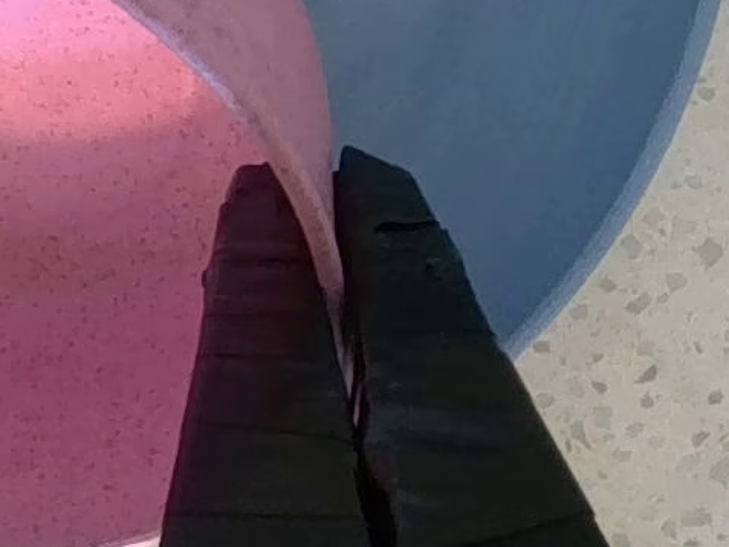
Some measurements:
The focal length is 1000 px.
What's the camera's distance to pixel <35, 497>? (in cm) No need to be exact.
Approximately 16 cm.
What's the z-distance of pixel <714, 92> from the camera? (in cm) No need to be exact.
The depth is 16 cm.
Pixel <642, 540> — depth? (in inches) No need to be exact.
Estimated at 7 in.
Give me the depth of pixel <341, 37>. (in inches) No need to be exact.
It's about 6 in away.
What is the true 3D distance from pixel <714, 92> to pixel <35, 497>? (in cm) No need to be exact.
13 cm or so.
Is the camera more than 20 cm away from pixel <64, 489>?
no
